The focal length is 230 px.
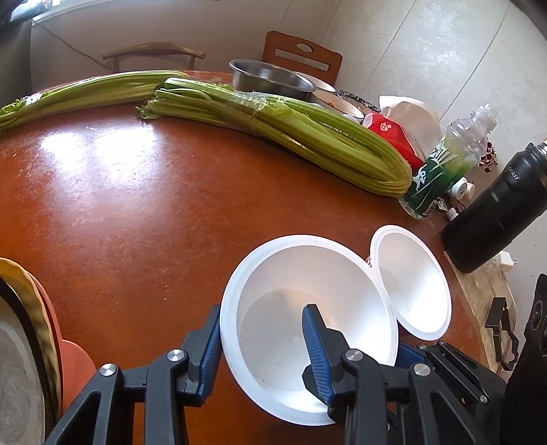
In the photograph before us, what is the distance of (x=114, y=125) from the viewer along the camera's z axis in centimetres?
24.3

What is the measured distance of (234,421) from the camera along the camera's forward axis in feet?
0.345

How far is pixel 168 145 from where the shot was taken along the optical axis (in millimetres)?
246

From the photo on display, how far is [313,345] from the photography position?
0.297 ft

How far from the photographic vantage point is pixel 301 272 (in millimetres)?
156

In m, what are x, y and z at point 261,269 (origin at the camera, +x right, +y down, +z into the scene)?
(-0.007, 0.027, 0.131)

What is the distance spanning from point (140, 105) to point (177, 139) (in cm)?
12.2

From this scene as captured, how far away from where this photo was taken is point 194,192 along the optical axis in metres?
0.212

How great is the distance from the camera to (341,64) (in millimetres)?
985

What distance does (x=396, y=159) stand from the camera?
0.954ft

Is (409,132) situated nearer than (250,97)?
No

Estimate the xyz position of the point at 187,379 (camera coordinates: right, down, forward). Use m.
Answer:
(-0.030, 0.054, 0.064)

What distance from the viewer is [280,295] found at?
159 millimetres

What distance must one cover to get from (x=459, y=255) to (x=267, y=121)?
0.367 metres

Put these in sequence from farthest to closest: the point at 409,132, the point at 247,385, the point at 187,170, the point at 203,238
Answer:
the point at 409,132, the point at 187,170, the point at 203,238, the point at 247,385

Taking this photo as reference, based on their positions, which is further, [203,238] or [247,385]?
[203,238]

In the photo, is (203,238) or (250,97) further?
(250,97)

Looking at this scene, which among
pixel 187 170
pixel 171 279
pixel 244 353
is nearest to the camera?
pixel 244 353

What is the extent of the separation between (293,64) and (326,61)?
192 millimetres

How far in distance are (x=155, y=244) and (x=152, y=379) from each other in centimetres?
12.7

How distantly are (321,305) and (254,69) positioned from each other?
1.440ft

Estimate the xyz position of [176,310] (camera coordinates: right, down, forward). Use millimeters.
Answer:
(-66, 59, 141)

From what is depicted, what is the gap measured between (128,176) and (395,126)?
40.3 cm
